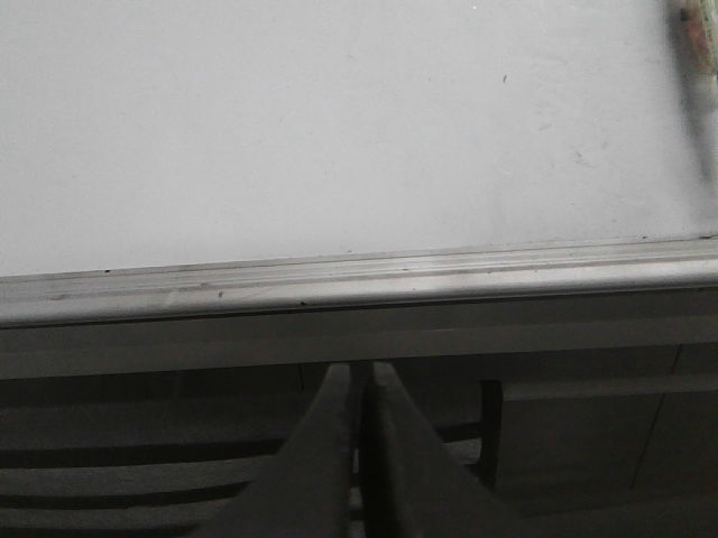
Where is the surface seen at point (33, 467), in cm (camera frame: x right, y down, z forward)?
(-19.5, 13.3, 33.4)

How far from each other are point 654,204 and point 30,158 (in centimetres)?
25.5

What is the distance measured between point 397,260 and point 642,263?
9.5 cm

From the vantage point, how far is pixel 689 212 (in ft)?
0.716

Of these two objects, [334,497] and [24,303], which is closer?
[334,497]

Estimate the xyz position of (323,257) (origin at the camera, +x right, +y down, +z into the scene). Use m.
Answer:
(-0.015, 0.004, 0.226)

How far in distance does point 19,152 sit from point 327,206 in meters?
0.132

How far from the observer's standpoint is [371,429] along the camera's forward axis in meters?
0.092

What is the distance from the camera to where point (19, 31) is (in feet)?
0.778

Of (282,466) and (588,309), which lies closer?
(282,466)

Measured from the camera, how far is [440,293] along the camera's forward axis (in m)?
0.218

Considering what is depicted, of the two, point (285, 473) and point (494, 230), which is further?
point (494, 230)

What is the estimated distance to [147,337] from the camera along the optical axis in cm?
23.2

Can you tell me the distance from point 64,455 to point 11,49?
22.7 cm

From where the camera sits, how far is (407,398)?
0.096 m

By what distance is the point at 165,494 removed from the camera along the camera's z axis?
1.150 feet

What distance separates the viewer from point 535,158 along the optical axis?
0.222 meters

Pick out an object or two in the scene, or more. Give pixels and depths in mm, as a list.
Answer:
- ledge (359,284): 225 mm
